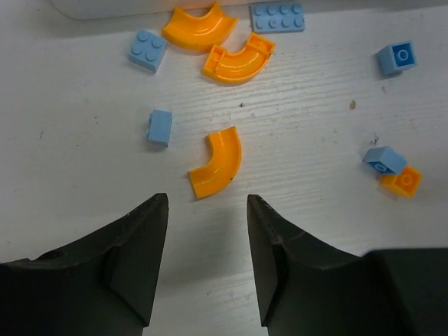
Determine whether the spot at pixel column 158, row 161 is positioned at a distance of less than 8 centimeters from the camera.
no
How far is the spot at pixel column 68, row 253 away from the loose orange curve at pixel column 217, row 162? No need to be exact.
I get 10 centimeters.
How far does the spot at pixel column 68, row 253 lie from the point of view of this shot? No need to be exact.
Estimated at 8 centimeters.
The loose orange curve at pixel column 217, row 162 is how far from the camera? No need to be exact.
16 centimeters, roughly.
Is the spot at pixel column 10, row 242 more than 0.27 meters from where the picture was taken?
no
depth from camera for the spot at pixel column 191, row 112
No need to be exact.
About 17 centimeters from the camera.
